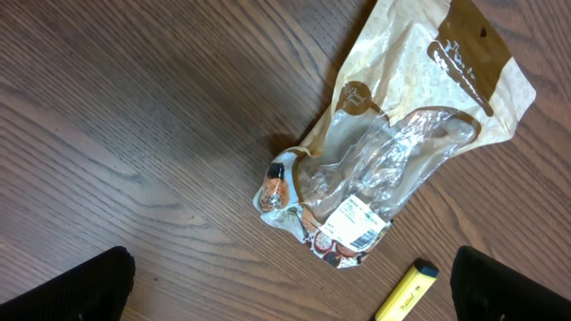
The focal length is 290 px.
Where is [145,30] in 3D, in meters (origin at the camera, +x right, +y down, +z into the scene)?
(-0.091, -0.085, 0.187)

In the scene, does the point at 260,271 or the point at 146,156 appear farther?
the point at 260,271

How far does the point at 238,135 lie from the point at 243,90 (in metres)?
0.03

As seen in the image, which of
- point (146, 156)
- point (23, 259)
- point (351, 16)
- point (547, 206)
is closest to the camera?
point (351, 16)

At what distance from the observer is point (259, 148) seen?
225 mm

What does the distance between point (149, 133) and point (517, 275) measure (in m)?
0.22

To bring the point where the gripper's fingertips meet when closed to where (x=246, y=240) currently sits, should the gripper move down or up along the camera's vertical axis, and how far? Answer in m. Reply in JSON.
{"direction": "down", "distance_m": 0.037}

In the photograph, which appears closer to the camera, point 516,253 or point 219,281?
point 219,281

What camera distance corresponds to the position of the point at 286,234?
260 millimetres

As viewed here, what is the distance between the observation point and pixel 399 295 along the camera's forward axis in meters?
0.29

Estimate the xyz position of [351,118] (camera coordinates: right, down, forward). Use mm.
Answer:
(46, -30, 204)

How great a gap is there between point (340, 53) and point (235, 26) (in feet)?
0.24

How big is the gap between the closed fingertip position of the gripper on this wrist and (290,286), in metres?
0.21

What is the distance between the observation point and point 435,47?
0.18m

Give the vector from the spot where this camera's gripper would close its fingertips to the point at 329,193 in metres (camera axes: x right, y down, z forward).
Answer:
(0.033, -0.010, 0.117)

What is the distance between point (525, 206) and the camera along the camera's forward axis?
0.28 m

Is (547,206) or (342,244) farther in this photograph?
(547,206)

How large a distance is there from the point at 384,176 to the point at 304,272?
12.8cm

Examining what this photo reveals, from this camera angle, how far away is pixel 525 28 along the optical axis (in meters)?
0.21

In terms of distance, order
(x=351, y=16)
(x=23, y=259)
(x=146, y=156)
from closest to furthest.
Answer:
(x=351, y=16) < (x=146, y=156) < (x=23, y=259)

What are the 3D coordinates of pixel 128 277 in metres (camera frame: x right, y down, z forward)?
(-0.052, 0.038, 0.095)

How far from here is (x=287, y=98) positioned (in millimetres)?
213

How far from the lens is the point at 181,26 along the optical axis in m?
0.19

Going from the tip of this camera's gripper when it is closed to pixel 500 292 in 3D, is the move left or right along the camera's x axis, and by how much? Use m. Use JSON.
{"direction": "right", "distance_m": 0.048}

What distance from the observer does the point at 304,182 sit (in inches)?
8.25

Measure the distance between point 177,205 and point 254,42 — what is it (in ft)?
0.46

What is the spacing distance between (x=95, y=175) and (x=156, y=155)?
0.164 feet
